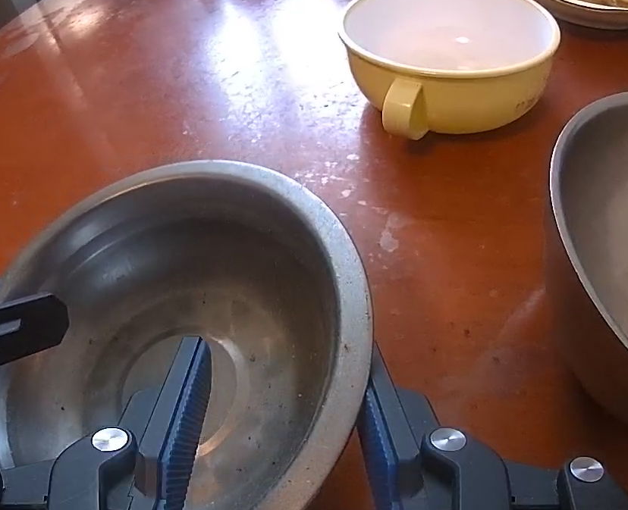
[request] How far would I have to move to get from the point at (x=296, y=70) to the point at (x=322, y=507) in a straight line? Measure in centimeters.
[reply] My estimate is 24.6 centimeters.
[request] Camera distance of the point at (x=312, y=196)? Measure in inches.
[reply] It's 5.8 inches away.
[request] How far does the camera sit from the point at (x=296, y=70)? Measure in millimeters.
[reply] 280 millimeters from the camera.
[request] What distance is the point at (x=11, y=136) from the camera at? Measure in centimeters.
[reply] Somewhere near 30.9 centimeters.
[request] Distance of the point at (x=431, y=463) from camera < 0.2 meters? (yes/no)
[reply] yes
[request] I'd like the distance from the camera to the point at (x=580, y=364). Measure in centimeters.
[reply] The depth is 10.9 centimeters.
